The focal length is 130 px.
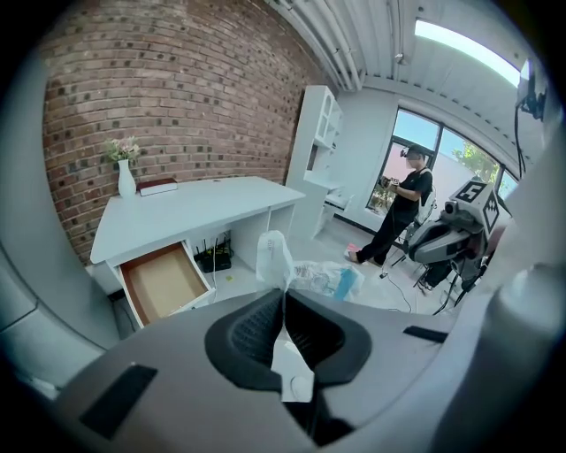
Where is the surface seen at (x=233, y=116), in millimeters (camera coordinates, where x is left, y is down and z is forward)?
(439, -930, 925)

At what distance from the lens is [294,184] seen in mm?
1821

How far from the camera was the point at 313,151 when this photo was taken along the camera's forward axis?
2.17 m

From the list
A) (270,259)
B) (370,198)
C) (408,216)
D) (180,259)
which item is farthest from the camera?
(370,198)

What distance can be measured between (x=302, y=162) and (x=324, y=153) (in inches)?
33.09

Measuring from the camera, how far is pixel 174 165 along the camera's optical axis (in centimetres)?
74.9

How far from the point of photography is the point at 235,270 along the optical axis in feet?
4.09

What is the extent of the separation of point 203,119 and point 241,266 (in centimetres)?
134.0

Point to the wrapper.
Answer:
(304, 271)

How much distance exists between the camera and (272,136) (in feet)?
4.63

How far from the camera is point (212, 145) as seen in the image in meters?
0.92

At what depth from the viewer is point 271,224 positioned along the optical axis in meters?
1.35

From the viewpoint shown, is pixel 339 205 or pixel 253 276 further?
pixel 339 205

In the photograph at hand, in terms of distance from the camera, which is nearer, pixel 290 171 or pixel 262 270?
pixel 262 270

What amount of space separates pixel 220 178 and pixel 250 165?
387mm

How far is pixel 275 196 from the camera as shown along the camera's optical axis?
37.24 inches

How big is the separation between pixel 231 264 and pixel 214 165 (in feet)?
3.09

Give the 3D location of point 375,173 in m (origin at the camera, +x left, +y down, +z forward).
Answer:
(-1.869, -1.039, 2.346)
